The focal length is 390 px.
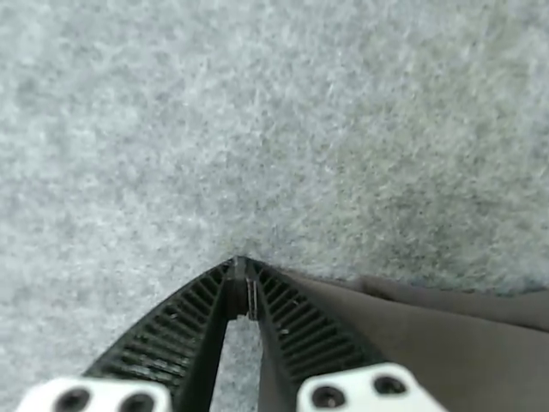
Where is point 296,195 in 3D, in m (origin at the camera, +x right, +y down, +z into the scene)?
(0.009, -0.002, 0.113)

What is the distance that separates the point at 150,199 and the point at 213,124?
28 mm

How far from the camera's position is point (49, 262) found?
0.117 metres

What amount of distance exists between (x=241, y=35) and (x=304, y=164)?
0.037 metres

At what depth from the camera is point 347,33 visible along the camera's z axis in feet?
0.326

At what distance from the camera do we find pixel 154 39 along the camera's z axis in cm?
9.9

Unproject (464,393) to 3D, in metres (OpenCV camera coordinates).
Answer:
(0.067, 0.064, 0.131)

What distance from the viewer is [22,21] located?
0.096 m

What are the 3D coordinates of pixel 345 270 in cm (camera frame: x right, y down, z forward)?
(2.5, 2.1, 12.1)

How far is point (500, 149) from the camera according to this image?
110mm

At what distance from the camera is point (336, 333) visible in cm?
9.0

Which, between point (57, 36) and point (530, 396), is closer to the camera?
point (57, 36)

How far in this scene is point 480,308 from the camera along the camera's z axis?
122 millimetres

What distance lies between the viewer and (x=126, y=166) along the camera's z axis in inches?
4.27

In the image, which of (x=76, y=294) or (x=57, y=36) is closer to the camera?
(x=57, y=36)

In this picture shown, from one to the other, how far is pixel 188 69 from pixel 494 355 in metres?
0.128

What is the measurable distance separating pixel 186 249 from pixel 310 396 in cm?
6.0

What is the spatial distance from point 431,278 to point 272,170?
61 millimetres

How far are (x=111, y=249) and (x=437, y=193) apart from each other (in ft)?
0.320

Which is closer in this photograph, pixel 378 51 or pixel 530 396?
pixel 378 51

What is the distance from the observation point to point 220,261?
0.119 meters
